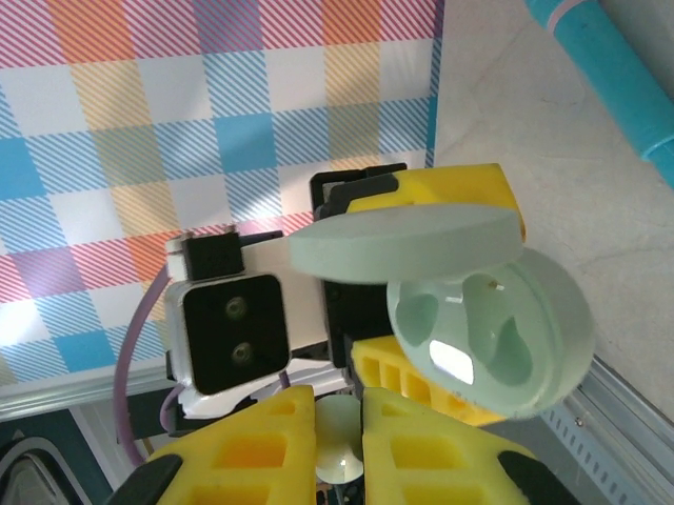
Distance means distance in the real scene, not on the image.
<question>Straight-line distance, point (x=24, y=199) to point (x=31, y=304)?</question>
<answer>19.3 centimetres</answer>
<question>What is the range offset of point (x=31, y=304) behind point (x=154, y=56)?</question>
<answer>13.1 centimetres</answer>
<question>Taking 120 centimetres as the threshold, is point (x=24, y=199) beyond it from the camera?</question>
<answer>No</answer>
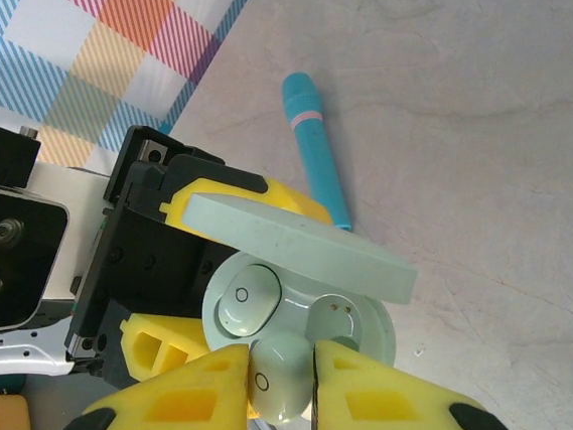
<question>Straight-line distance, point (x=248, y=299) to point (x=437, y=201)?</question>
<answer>30.8 centimetres</answer>
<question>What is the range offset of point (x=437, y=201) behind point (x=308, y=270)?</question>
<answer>29.7 centimetres</answer>
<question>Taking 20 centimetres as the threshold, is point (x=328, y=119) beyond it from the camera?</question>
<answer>Yes</answer>
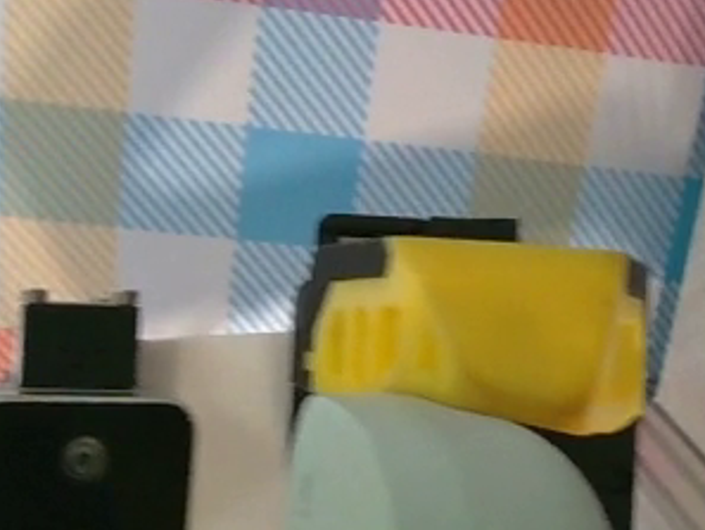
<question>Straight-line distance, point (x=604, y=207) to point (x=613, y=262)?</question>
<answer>62.8 centimetres</answer>
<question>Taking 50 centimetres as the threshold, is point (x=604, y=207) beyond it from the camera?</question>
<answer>Yes</answer>
